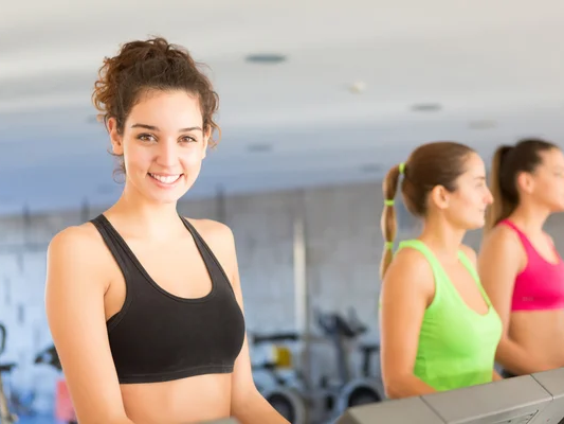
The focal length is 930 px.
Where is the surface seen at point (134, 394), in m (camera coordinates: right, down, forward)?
(-0.20, 0.25, 1.26)

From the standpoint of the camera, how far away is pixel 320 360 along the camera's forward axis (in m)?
9.87

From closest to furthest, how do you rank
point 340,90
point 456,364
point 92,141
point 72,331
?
point 72,331 < point 456,364 < point 340,90 < point 92,141

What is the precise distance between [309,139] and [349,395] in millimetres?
2744

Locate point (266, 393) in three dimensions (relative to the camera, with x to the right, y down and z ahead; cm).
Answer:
(-14, 157, 806)

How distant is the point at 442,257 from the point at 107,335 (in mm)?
952

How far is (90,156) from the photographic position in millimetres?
6820

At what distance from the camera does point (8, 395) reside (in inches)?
394

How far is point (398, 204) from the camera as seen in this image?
879 centimetres

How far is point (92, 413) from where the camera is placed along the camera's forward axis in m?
1.19

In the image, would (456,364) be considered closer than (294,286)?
Yes

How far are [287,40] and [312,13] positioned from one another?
0.39 metres

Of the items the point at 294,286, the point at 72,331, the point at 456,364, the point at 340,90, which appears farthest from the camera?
the point at 294,286

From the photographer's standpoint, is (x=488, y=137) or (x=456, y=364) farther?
(x=488, y=137)

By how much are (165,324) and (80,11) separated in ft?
7.23

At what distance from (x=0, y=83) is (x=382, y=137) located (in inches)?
112

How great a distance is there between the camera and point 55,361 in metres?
6.21

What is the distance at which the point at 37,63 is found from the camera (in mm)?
4007

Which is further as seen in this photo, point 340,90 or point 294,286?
point 294,286

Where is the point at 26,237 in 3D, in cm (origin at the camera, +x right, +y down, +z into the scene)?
(-313, 32, 1142)

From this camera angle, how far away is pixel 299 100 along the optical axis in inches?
197

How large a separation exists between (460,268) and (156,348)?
3.13ft

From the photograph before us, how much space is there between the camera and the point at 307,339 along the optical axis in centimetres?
982
